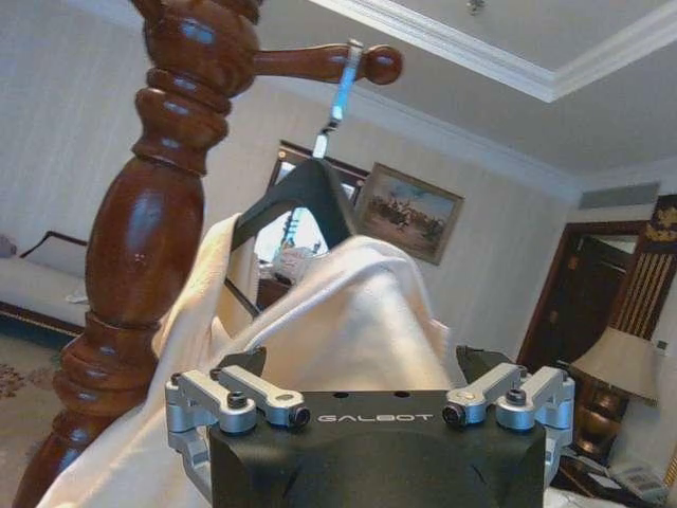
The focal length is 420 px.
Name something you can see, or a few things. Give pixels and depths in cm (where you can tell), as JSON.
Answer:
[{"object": "dark wooden stand", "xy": [160, 243], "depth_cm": 31.8}, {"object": "black clothes hanger", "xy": [302, 191]}, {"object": "draped clothes", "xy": [349, 319]}]

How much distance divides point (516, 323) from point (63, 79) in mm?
4144

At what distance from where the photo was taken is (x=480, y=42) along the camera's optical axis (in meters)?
2.38

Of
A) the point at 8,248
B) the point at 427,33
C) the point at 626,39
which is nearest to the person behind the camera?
the point at 626,39

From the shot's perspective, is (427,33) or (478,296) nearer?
(427,33)

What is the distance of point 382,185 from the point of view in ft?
11.28

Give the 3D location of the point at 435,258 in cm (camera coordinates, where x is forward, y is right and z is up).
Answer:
(353.9, 80.2, 0.8)

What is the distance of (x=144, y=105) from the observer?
0.31 meters

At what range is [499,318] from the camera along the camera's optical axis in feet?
11.97

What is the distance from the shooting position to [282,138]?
3.33m

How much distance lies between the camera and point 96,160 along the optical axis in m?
3.16

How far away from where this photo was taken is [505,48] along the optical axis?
7.750 ft

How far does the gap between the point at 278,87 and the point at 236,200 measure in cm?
95.9

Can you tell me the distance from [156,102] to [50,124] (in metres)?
3.59

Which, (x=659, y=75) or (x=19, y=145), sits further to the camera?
(x=19, y=145)

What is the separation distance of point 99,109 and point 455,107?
105.69 inches

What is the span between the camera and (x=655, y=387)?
7.291 ft

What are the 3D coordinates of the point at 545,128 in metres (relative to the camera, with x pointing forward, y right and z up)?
(2.918, 1.440, 0.924)
